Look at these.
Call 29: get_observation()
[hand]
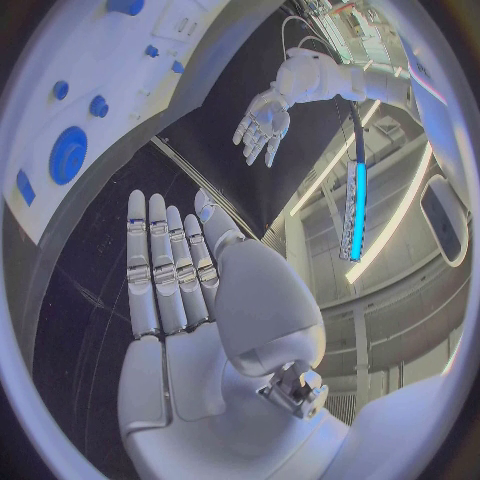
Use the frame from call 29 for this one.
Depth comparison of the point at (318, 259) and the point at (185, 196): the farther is the point at (318, 259).
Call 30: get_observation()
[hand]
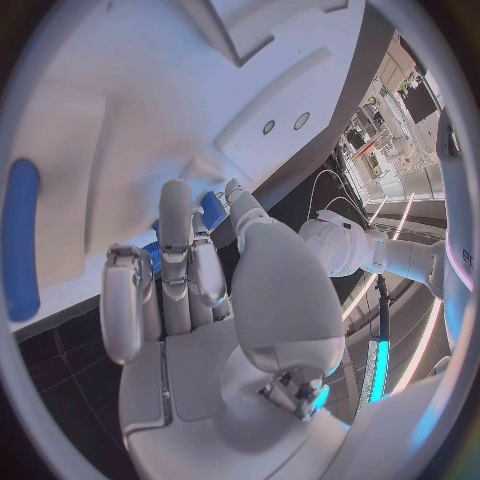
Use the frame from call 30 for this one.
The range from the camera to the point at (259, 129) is 0.10 metres.
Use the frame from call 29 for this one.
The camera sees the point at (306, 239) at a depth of 2.90 metres.
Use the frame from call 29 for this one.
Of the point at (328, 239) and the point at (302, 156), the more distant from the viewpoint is the point at (328, 239).
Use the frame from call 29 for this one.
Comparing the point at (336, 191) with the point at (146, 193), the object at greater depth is the point at (336, 191).
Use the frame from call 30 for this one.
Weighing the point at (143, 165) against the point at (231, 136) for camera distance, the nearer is the point at (143, 165).
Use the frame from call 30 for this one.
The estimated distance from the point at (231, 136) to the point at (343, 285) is 1.53 metres.
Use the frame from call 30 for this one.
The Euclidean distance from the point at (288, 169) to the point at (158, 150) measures 0.27 metres.
